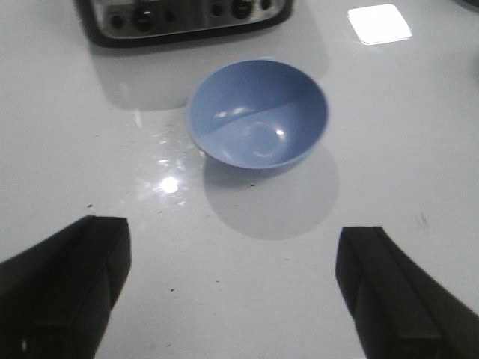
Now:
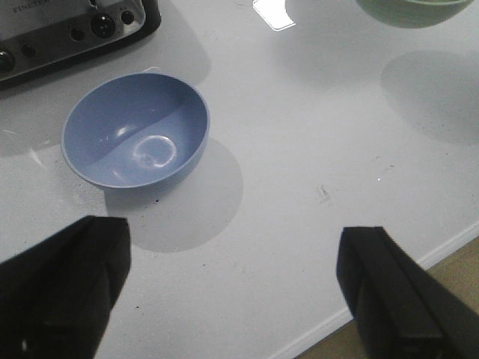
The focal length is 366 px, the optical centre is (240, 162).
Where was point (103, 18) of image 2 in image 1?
out of view
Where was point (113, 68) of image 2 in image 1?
[236, 49]
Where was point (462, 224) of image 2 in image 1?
out of view
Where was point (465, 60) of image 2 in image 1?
out of view
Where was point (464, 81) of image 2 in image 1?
out of view
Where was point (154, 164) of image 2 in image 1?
[259, 151]
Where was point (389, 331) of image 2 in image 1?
on the gripper
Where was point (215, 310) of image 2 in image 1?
[289, 306]
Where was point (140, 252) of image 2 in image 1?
[228, 230]
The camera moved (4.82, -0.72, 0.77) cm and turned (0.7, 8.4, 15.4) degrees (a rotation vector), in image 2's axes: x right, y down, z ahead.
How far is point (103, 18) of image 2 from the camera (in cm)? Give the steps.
In image 1: out of view, so can't triangulate
Depth ≈ 43.1 cm
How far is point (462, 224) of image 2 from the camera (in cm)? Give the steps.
In image 1: out of view, so can't triangulate
Depth ≈ 33.6 cm
